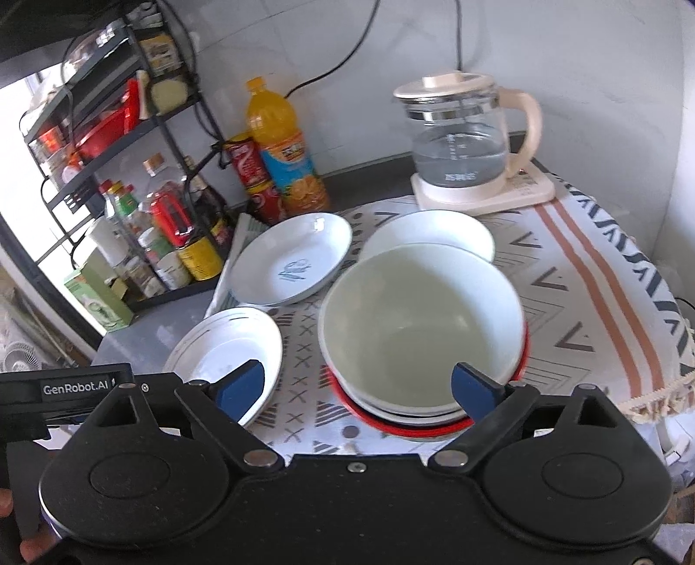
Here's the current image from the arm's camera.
sensor-to-blue-scripted dish distance: 52.1 cm
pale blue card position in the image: not in frame
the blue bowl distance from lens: not in this picture
